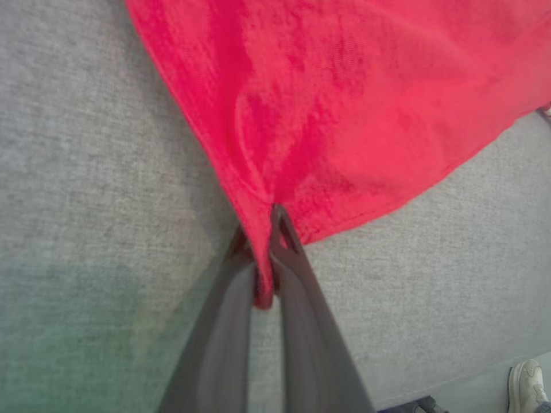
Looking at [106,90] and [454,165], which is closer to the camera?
[106,90]

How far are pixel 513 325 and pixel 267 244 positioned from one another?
0.194 metres

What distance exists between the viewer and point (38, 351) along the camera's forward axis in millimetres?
66

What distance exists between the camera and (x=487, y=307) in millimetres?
165

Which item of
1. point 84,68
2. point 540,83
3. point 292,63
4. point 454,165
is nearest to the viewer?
point 84,68

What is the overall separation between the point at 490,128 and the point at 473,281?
0.271ft

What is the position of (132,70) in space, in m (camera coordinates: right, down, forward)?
(-0.041, -0.039, 0.075)

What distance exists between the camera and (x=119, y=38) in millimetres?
74

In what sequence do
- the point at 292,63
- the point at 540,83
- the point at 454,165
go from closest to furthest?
the point at 292,63
the point at 454,165
the point at 540,83

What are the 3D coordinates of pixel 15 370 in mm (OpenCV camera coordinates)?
(-65, 42, 64)

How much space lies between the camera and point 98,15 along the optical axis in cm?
7.1

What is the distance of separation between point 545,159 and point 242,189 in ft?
0.763

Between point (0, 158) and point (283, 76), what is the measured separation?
3.37 inches

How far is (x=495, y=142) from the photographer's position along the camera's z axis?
165 millimetres

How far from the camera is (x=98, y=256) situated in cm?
7.2

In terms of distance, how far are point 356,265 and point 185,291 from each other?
0.066 m

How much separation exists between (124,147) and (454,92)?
15.2 cm

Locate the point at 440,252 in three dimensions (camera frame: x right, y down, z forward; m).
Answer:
(0.079, 0.022, 0.139)

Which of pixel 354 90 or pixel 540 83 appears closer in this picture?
pixel 354 90

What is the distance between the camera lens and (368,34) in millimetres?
110

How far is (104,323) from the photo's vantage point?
7.3 centimetres

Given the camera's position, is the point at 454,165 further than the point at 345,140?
Yes

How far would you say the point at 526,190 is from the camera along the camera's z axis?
0.183 meters
